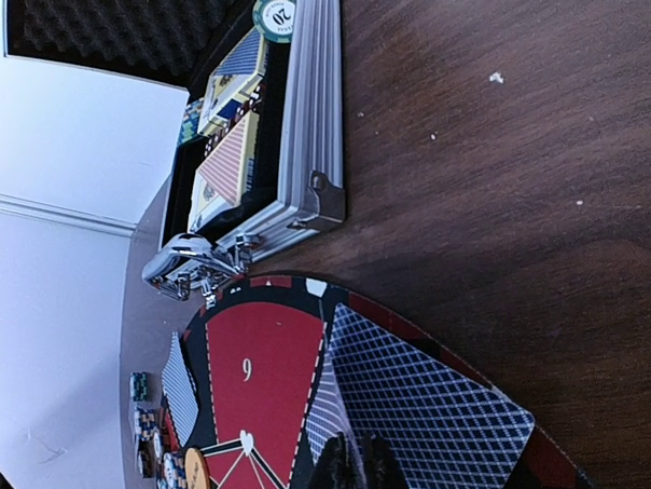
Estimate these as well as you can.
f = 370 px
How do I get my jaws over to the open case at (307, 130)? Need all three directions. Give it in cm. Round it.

2 cm left, 8 cm up and 10 cm forward.

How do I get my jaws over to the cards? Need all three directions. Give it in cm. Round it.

2 cm right, 0 cm up and 1 cm forward.

